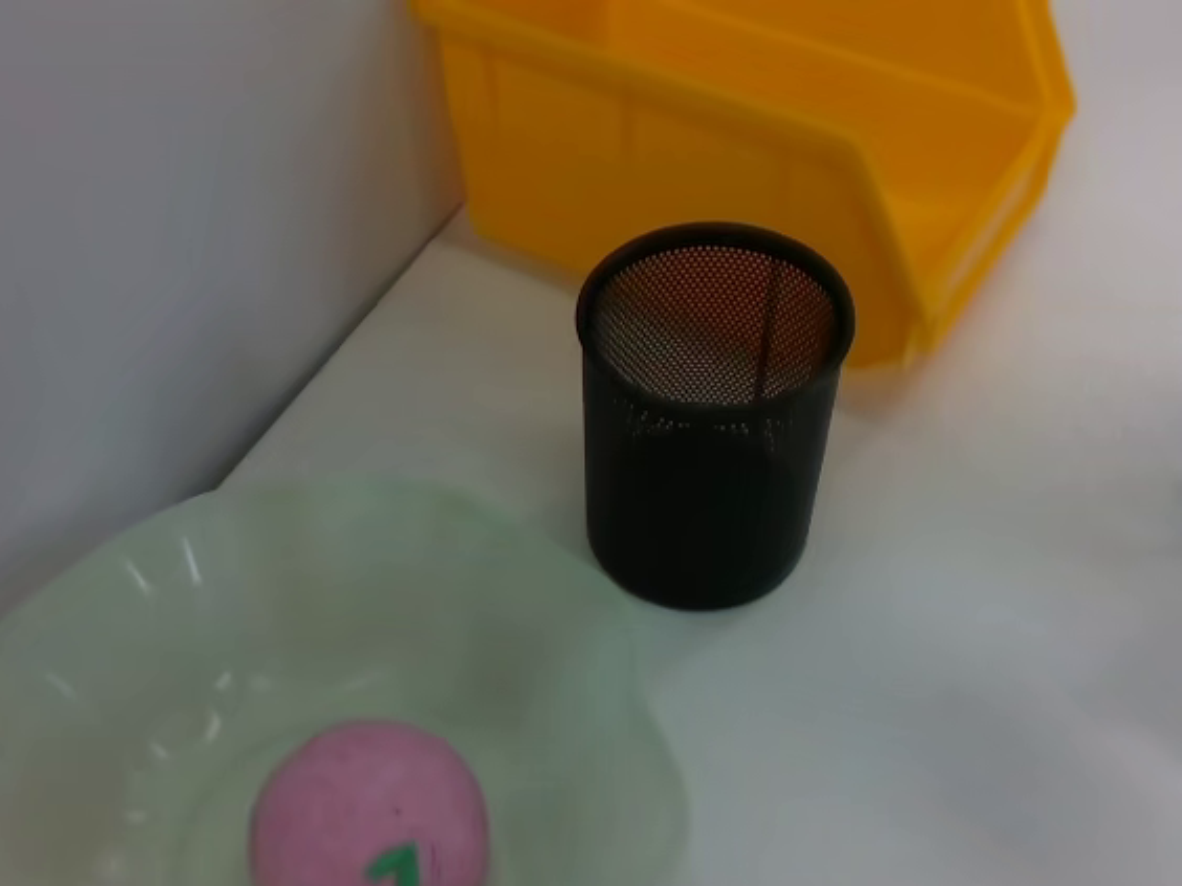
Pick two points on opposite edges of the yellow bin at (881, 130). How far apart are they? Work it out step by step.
True span ~ 23.3 cm
Opposite edges: (466, 182), (1046, 182)
Apparent span = 1046 - 466 = 580 px
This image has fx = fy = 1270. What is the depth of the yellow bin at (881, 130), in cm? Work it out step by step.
Distance = focal length * true span / apparent span = 1270 * 23.3 / 580 = 51.0 cm
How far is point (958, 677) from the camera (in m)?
0.42
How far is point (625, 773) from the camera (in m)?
0.38
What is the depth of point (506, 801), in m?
0.40
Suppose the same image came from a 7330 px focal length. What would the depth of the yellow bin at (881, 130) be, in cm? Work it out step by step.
Distance = focal length * true span / apparent span = 7330 * 23.3 / 580 = 294.5 cm
